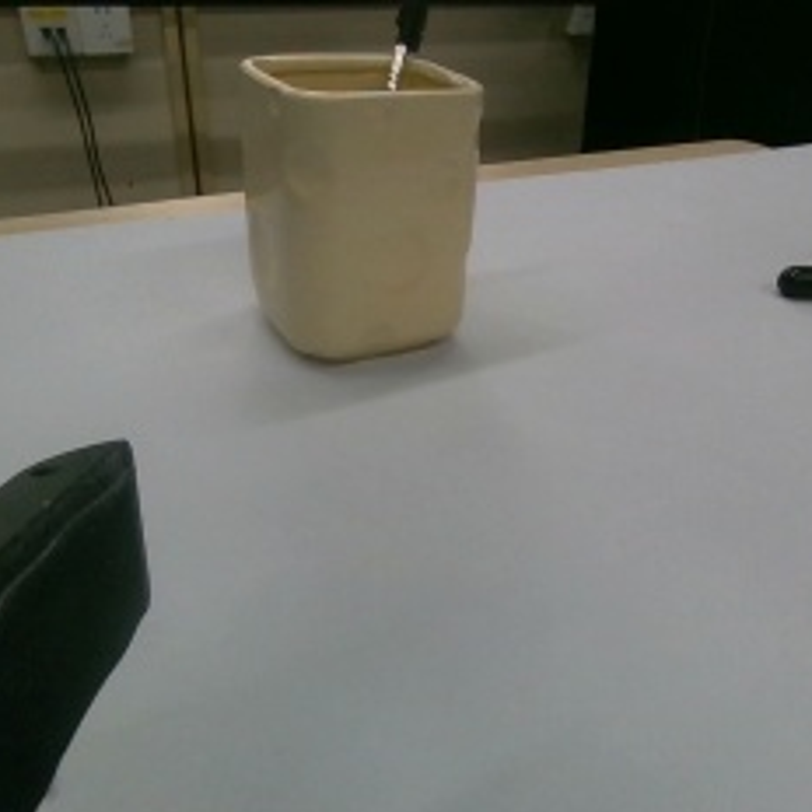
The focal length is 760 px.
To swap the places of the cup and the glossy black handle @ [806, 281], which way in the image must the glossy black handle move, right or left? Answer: Left.
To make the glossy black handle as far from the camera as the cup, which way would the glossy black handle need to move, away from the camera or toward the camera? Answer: Toward the camera.
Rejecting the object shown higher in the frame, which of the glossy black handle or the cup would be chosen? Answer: The glossy black handle.
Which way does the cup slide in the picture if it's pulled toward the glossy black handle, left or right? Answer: Right.
